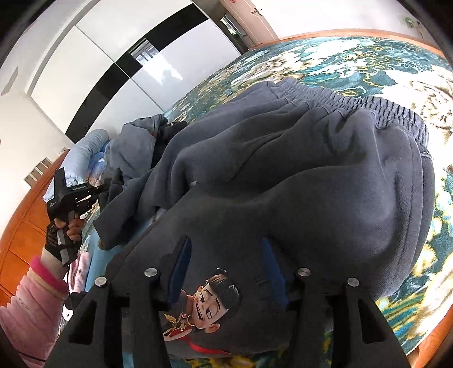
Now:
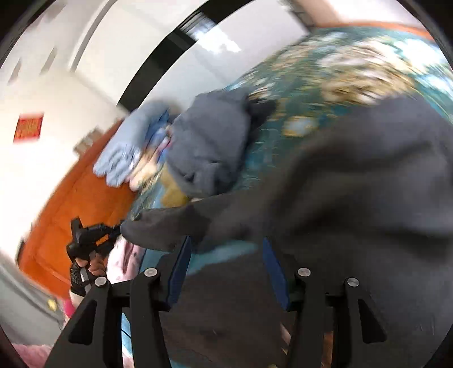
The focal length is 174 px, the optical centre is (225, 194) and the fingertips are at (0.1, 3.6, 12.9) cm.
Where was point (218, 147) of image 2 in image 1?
[132, 166]
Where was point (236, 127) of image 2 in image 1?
[145, 149]
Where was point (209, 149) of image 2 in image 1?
[125, 168]
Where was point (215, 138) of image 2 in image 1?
[131, 160]
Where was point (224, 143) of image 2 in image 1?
[136, 162]
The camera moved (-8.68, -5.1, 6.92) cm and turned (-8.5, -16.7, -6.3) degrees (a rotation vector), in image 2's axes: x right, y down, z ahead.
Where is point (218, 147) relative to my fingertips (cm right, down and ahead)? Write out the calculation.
Match in image 1: (132, 166)
Lens distortion: too large to triangulate
Estimated depth ≈ 33.1 cm
Right of the camera ≈ -1.4 cm
Down from the camera ≈ -9.2 cm
Offset = (right, down, depth) − fingertips = (-1.4, -9.2, 33.1) − (0.1, 3.6, 12.9) = (-1.5, -12.8, 20.2) cm
Between the fingers? no
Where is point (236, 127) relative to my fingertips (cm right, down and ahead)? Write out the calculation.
Match in image 1: (145, 149)
Lens distortion: too large to triangulate
Estimated depth ≈ 33.2 cm
Right of the camera ≈ 2.2 cm
Down from the camera ≈ -13.5 cm
Offset = (right, down, depth) − fingertips = (2.2, -13.5, 33.2) − (0.1, 3.6, 12.9) = (2.1, -17.1, 20.3) cm
Between the fingers? no
